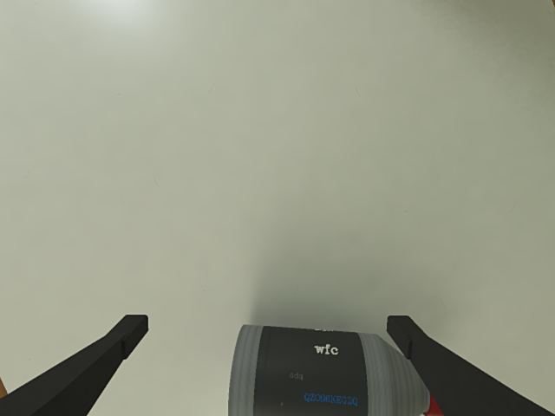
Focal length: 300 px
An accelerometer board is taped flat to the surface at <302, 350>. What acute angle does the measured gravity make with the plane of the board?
27°.
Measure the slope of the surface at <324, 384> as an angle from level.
29°.
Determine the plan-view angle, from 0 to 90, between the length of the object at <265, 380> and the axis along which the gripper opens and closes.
1°.
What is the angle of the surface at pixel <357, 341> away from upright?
6°.
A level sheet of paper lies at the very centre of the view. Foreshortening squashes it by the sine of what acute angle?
84°.
